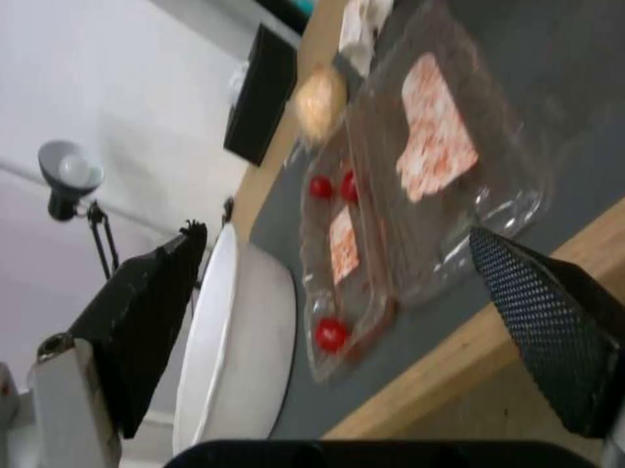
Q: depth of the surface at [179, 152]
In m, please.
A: About 0.901 m.
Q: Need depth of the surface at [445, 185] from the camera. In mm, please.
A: It's 225 mm away.
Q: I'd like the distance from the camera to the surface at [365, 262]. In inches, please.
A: Close to 11.2 in.
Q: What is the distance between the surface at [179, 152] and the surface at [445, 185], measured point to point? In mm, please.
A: They're about 839 mm apart.
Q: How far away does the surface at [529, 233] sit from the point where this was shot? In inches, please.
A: The camera is 6.8 in from the surface at [529, 233].
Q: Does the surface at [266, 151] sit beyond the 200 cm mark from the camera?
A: no
